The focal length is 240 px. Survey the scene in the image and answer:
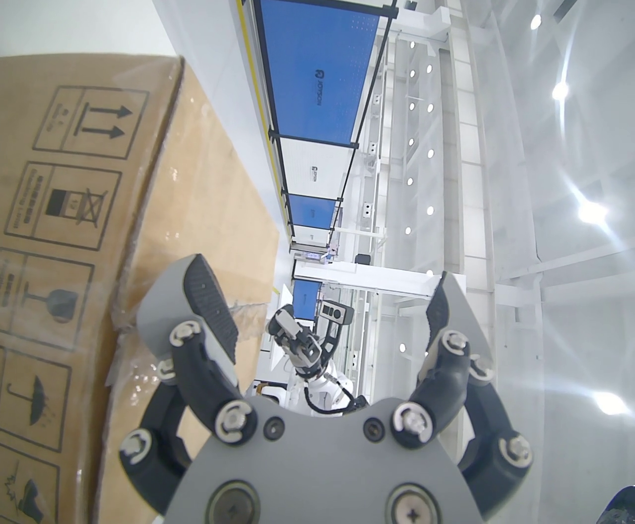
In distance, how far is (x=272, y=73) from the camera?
7.268ft

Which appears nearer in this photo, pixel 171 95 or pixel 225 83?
pixel 171 95

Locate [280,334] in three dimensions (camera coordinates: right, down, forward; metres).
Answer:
(-0.074, 0.124, 0.404)

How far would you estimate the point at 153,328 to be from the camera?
0.081 metres

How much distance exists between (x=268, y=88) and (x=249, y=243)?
2.820m

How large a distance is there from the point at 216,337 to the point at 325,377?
0.400 meters

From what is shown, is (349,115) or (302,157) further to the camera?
(302,157)

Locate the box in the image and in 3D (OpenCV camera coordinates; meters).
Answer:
(75,199), at (-0.098, -0.024, 0.087)

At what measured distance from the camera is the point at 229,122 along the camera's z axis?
6.132 feet

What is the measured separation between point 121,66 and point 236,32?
91.13 inches

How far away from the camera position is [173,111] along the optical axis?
0.328ft

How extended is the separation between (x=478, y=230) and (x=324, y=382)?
300.01 inches

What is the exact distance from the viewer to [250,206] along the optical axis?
0.229 m

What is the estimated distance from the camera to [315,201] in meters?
4.467

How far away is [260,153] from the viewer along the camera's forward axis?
2.765m

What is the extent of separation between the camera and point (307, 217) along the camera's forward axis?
17.220 ft

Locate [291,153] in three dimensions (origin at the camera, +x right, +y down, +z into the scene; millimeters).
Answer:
(-449, -1511, 3281)

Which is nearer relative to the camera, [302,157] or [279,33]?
[279,33]
